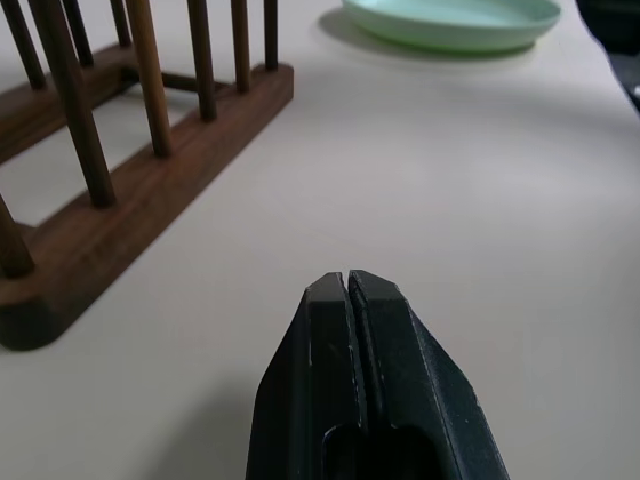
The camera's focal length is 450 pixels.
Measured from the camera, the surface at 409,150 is 23 centimetres away.
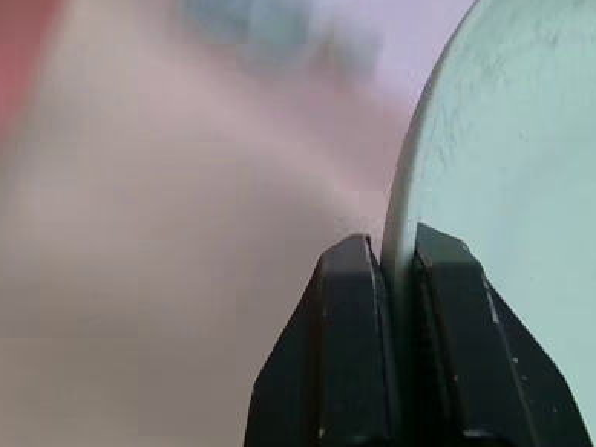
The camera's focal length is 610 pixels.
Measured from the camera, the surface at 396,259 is 8 centimetres away.
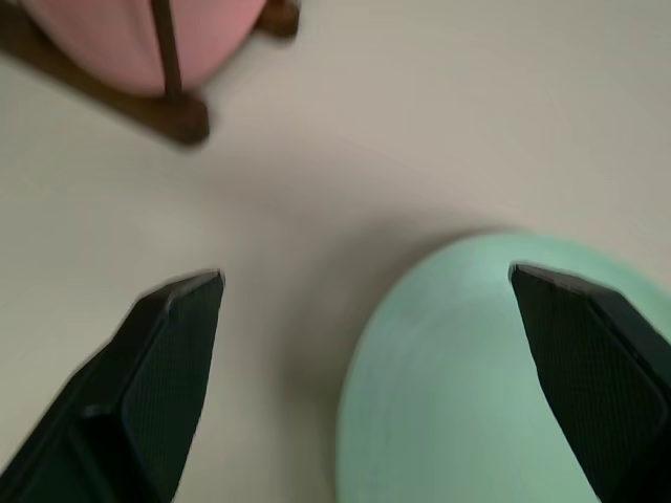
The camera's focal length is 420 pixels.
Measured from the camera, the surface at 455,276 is 20 centimetres away.
